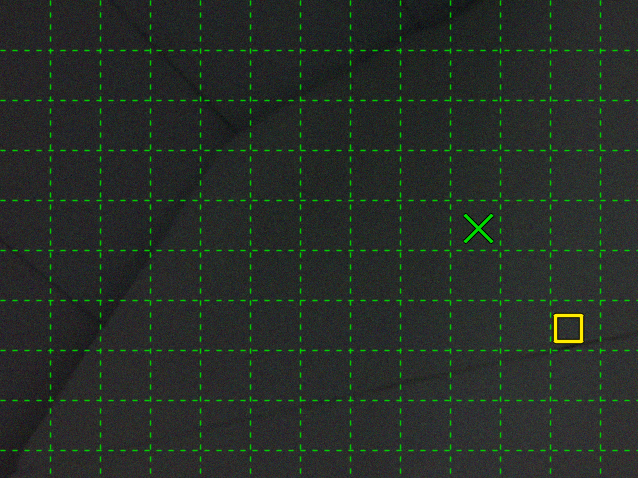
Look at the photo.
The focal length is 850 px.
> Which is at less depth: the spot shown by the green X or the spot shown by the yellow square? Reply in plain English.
The spot shown by the yellow square is closer to the camera.
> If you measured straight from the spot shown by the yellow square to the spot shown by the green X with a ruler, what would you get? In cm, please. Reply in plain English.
Around 15.7 cm, point to point.
